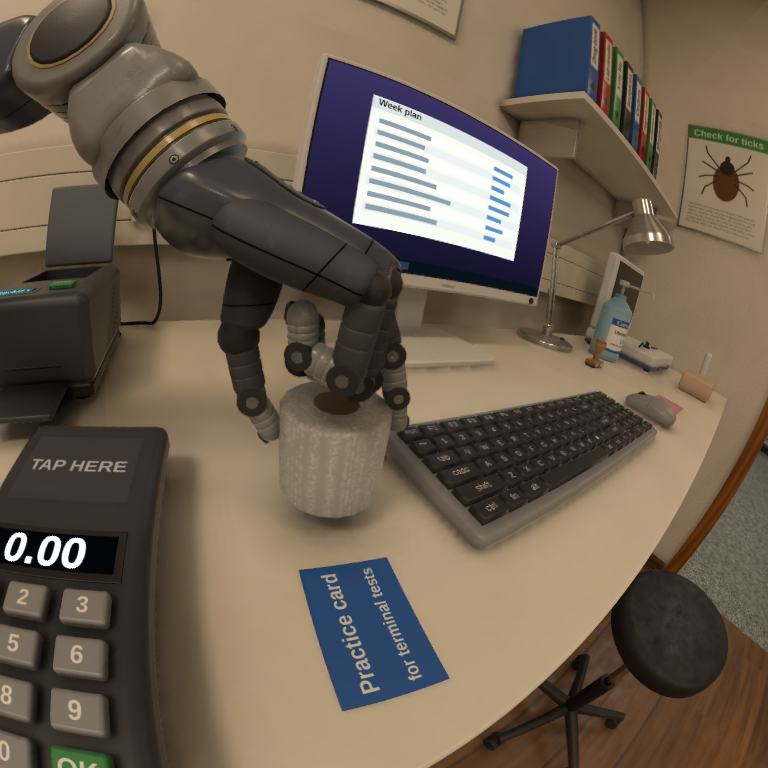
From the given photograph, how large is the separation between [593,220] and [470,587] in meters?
1.45

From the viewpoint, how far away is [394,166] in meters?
0.43

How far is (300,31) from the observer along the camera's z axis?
43.7 centimetres

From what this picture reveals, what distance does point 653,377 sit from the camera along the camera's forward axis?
0.88 m

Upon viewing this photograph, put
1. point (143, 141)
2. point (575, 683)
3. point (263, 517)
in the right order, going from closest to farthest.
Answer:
point (143, 141), point (263, 517), point (575, 683)

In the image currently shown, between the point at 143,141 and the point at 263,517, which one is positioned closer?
the point at 143,141

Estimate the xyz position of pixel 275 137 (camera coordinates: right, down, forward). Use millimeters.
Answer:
(-206, -467, 538)

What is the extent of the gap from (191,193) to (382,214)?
396 millimetres

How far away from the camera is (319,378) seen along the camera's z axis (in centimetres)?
14.1

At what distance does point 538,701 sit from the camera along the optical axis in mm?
686

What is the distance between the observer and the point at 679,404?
0.67 metres

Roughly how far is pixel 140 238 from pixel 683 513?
6.674ft

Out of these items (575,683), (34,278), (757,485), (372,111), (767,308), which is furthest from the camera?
(757,485)

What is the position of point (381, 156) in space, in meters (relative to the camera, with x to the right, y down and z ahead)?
(-0.003, -0.310, 0.415)

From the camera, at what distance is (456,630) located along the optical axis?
0.509 feet

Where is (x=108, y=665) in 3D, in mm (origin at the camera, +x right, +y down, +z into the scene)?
(-96, 98, 68)

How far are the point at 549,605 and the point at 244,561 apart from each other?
0.18m

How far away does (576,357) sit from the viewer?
84.3cm

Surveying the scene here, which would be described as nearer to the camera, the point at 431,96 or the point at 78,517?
the point at 78,517

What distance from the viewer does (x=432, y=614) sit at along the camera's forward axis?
16.4cm

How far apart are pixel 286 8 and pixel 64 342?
2.383ft

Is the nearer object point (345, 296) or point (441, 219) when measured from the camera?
point (345, 296)

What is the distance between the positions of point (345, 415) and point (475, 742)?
1.05 m
